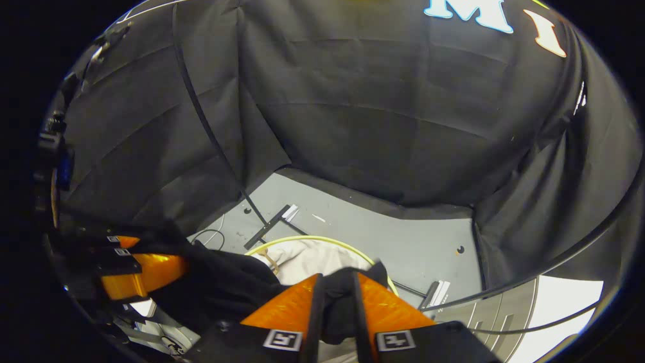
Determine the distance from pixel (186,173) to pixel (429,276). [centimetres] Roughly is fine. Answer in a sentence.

A string stretched from pixel (186,173) to pixel (429,276) would measure 129 centimetres.

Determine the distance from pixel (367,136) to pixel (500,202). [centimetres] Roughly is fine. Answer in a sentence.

A string stretched from pixel (367,136) to pixel (500,202) would measure 77 centimetres.

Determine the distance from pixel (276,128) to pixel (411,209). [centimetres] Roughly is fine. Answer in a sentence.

A string stretched from pixel (276,128) to pixel (411,209) would measure 87 centimetres.

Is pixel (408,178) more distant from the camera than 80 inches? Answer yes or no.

no

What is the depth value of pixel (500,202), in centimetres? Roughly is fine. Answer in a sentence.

Pixel (500,202) is at a depth of 73 centimetres.

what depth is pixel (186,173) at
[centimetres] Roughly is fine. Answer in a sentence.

Relative to the camera, pixel (186,173) sits at a depth of 83 centimetres.

